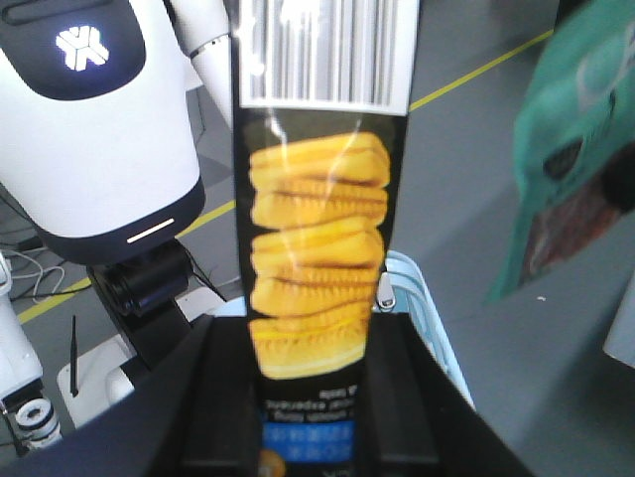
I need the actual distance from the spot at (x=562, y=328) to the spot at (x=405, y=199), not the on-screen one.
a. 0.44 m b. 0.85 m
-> b
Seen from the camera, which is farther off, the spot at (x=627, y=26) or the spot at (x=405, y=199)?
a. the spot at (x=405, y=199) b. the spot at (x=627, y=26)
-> a
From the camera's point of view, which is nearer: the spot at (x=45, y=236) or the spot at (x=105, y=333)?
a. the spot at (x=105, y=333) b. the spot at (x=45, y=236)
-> b
